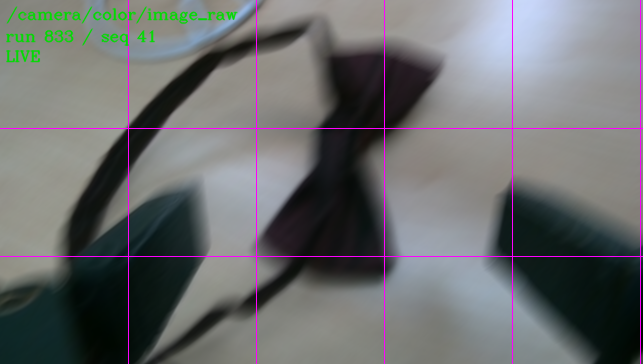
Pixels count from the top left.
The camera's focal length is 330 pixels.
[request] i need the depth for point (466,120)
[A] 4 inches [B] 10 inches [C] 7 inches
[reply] C
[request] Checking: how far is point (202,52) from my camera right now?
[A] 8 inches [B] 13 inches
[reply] A
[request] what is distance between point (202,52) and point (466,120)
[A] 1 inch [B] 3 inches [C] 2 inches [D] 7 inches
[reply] D
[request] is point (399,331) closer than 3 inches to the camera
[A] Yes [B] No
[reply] B
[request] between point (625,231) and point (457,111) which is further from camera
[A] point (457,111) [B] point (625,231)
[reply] A
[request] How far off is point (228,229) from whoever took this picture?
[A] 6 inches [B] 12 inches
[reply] A
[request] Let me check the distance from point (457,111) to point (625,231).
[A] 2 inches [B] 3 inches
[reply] B
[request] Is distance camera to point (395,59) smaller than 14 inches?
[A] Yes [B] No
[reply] A
